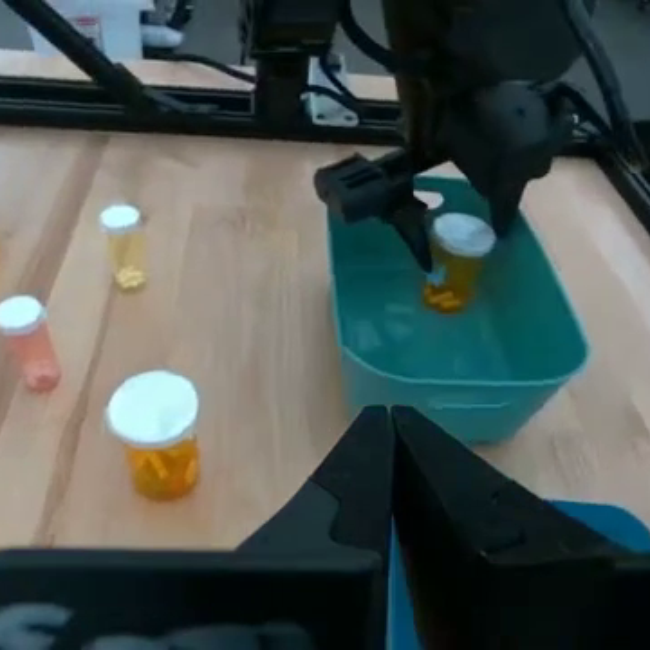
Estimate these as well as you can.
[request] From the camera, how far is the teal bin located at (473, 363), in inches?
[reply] 16.6 in
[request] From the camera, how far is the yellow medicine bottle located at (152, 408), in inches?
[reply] 11.4 in
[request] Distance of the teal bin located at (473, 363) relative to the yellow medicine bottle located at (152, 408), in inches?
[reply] 9.2 in
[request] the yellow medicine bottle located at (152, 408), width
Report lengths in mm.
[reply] 38 mm
